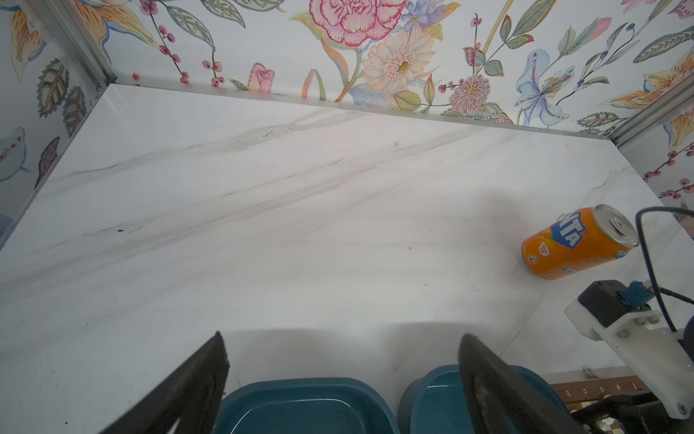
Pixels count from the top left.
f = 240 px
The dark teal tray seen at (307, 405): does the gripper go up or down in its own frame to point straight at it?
down
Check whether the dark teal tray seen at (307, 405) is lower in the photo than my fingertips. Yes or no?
yes
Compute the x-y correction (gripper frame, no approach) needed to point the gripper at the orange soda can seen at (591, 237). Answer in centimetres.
right 30.5 centimetres, down 7.2 centimetres
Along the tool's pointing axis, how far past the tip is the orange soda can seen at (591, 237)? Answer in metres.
approx. 0.186 metres
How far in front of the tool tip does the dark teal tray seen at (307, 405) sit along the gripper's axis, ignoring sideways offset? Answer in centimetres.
approx. 7.7 centimetres
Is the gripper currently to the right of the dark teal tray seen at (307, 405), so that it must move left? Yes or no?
yes
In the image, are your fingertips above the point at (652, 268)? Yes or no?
no
